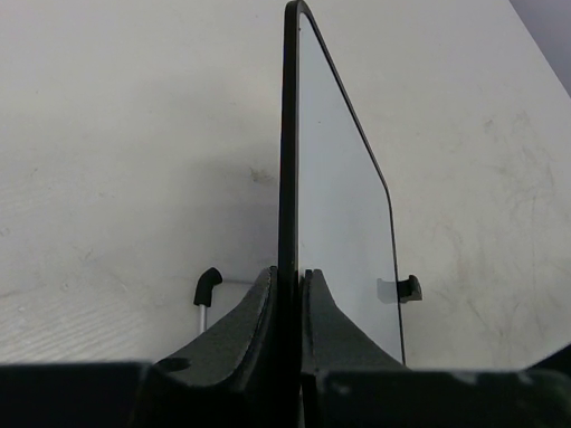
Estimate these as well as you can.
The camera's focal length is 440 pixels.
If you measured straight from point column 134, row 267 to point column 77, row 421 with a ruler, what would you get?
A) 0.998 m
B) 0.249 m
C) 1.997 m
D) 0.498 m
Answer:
B
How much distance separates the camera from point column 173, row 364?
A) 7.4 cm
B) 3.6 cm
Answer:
A
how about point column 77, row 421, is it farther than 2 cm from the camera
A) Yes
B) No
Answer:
A
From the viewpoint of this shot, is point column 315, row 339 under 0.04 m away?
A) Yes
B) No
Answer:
B
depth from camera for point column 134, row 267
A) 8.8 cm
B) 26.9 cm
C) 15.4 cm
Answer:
B
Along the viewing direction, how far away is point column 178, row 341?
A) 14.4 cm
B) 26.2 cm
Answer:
B
